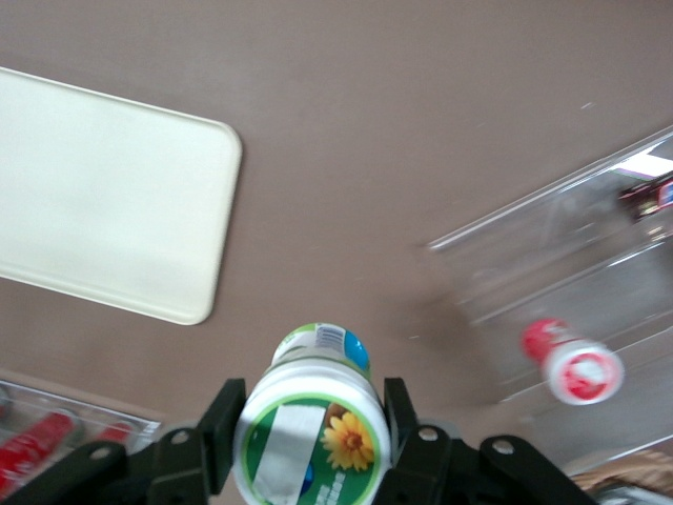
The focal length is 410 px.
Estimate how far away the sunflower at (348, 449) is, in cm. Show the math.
Physical span ≈ 1.7 cm
Opposite edges: (340, 419), (354, 468)
Span in pixels = sqrt((354 - 340)^2 + (468 - 419)^2) = 51 px
Distance = focal length * physical span / span in pixels = 410 * 1.7 / 51 = 13.7 cm
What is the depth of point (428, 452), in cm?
9.8
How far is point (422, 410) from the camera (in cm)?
54.9
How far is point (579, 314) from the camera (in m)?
0.513
